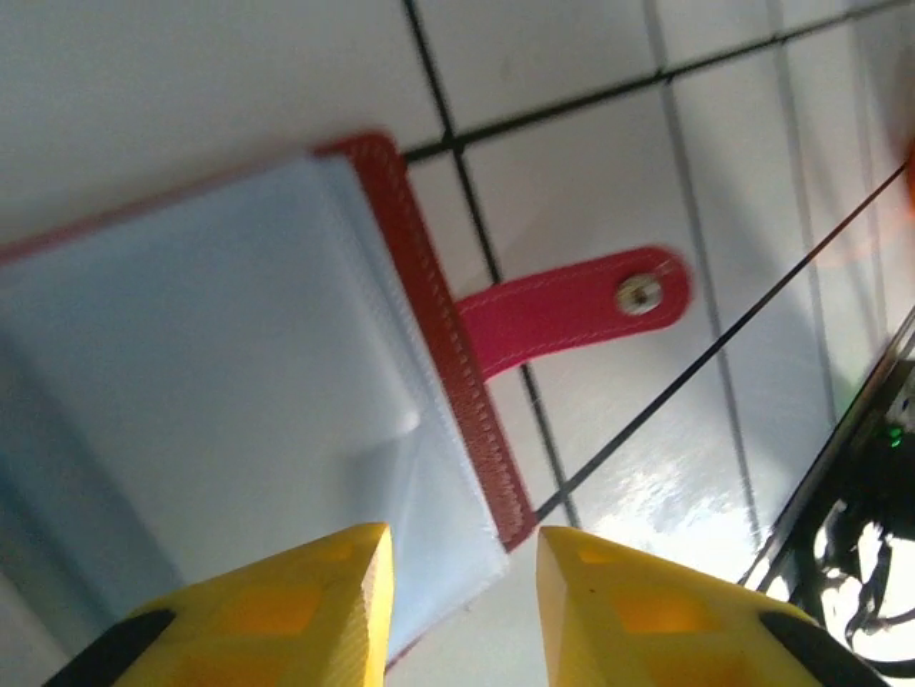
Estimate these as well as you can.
Question: Using clock directions with 12 straight ahead, is the shiny metal snap nearer 9 o'clock or 3 o'clock for someone behind the camera facing the same way?
Answer: 3 o'clock

Question: Would a small leftward shift of the gripper, as seen by the wrist camera, take it away from or toward the shiny metal snap?
Answer: away from

